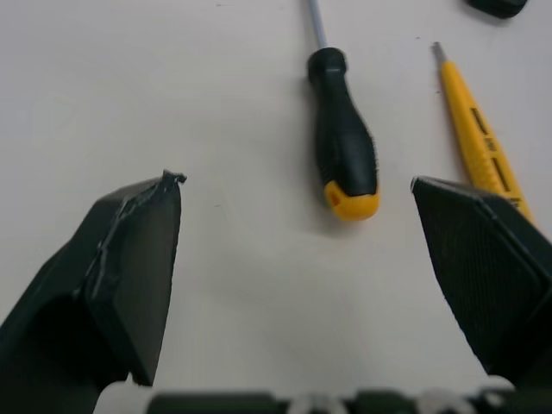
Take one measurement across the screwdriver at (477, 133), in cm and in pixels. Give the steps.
Actual size ≈ 1.7 cm
Opposite edges: (458, 142), (490, 128)
Size in pixels = √((490 - 458)² + (142 - 128)²) = 35 px
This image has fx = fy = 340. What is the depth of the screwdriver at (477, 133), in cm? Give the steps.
Depth = focal length × actual size / size in pixels = 340 × 1.7 / 35 = 16.5 cm
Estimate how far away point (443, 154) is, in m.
0.174
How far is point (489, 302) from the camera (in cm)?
6.5
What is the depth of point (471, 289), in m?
0.071
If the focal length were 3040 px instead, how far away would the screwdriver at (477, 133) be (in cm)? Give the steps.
Depth = focal length × actual size / size in pixels = 3040 × 1.7 / 35 = 147.7 cm
